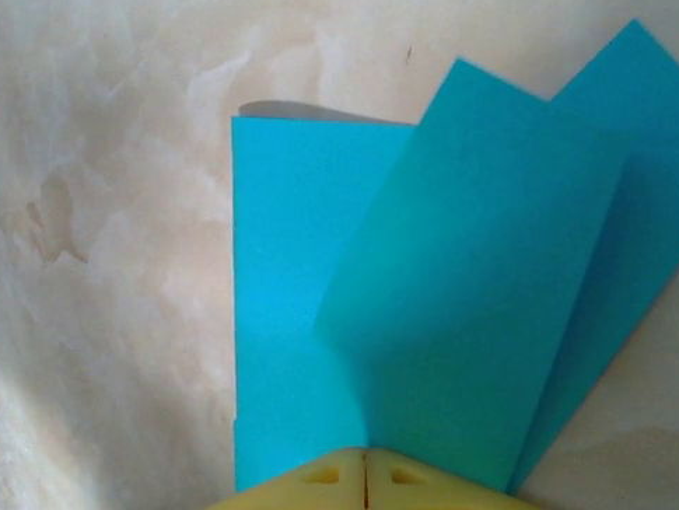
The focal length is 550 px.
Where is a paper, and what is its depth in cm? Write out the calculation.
Position in the image: (415, 262)
Edges: (492, 77), (494, 486)
Size in pixels = √((494 − 492)² + (486 − 77)²) = 409 px
Real size ≈ 5.4 cm
Distance from the camera = focal length × real size ÷ size in pixels = 550 × 5.4 ÷ 409 = 7.3 cm
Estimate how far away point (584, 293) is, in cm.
6.2
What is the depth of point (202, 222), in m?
0.115
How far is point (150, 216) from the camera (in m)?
0.129
